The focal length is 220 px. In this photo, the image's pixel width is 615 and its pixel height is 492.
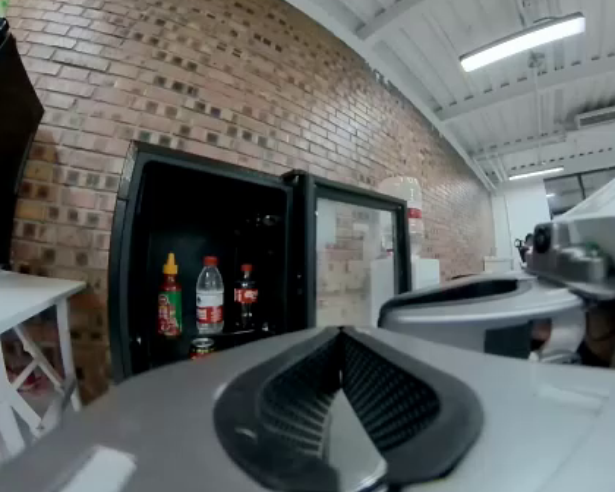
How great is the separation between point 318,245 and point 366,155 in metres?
1.022

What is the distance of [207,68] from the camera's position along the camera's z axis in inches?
28.15

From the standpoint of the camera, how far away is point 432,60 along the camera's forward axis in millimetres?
1566

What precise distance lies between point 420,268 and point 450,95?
8.209 ft

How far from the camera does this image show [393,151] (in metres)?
1.482

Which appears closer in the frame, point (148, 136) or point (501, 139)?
point (148, 136)

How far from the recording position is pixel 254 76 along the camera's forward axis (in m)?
0.839

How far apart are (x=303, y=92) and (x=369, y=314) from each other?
1096 millimetres

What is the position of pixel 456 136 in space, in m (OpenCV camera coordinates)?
(2.275, -1.658, 2.693)

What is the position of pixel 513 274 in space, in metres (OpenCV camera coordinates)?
(0.145, 0.025, 0.120)

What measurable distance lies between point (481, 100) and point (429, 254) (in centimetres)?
210.6

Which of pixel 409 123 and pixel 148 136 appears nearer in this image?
pixel 148 136

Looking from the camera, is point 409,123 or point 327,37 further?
point 409,123

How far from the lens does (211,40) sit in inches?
27.87

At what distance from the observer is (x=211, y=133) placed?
751 mm

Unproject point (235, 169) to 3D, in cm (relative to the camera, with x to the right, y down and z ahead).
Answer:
(-15.6, -16.0, 44.3)

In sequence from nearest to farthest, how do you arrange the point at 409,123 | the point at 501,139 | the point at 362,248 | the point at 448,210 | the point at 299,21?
the point at 362,248 → the point at 299,21 → the point at 409,123 → the point at 448,210 → the point at 501,139

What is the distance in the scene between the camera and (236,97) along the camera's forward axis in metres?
0.801

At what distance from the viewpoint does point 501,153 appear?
106.33 inches

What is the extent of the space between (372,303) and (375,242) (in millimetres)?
175

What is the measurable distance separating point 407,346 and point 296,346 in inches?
1.84

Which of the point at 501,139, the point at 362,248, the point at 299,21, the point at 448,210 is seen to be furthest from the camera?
the point at 501,139

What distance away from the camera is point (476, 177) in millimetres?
3237
